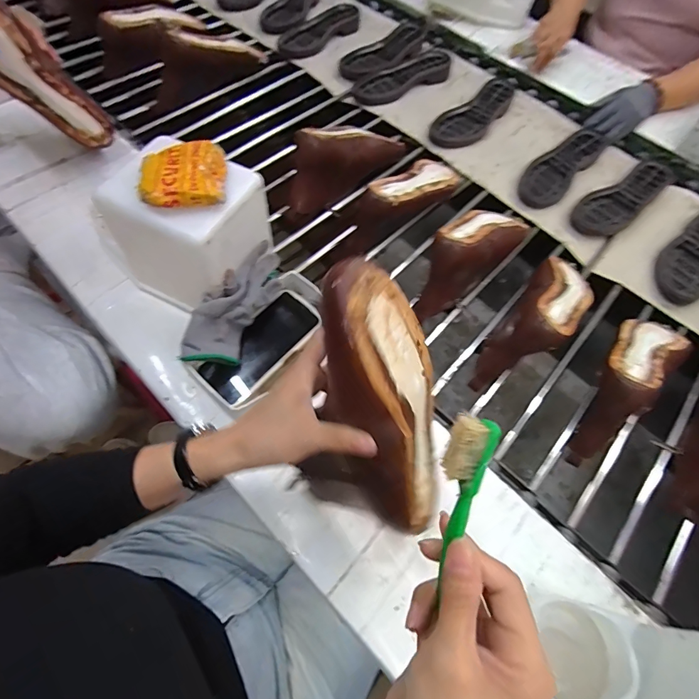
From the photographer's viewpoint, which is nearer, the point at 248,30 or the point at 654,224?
the point at 654,224

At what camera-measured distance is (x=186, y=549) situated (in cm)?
47.2

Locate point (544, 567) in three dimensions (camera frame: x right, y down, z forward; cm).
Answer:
(21.5, 24.1, 45.2)

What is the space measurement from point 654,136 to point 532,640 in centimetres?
112.0

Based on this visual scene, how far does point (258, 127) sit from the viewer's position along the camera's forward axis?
862 millimetres

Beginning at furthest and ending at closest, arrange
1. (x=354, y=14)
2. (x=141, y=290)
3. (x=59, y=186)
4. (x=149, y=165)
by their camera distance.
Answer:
1. (x=354, y=14)
2. (x=59, y=186)
3. (x=141, y=290)
4. (x=149, y=165)

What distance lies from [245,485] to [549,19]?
120.9 cm

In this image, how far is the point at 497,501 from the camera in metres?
0.484

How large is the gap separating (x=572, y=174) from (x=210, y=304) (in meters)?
0.777

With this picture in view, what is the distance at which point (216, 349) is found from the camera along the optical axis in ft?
1.633

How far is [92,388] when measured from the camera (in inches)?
22.75

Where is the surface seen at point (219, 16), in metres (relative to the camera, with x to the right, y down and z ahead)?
(-0.343, -0.878, 1.077)

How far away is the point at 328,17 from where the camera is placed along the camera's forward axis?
104.8cm

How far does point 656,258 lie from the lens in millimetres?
746

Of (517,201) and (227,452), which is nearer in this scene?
(227,452)

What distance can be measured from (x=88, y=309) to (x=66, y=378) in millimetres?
103

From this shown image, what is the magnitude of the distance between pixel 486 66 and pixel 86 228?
3.292ft

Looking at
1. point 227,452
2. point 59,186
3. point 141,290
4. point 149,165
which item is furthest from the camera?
point 59,186

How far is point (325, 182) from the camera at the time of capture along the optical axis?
2.347 ft

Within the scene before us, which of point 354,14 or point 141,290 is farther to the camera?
point 354,14

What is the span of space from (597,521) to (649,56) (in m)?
1.127

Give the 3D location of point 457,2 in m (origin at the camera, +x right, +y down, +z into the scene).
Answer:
(0.292, -0.936, 1.101)

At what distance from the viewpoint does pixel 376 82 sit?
93.3 centimetres
